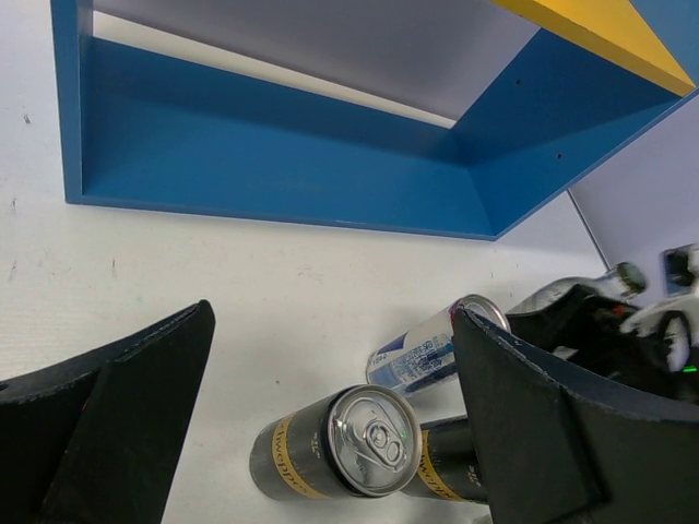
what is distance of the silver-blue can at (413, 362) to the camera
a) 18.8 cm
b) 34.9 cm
b
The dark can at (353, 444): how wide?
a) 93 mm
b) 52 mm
b
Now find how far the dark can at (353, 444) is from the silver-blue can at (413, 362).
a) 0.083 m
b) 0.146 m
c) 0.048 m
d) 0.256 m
b
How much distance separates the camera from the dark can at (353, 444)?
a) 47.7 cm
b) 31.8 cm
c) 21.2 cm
c
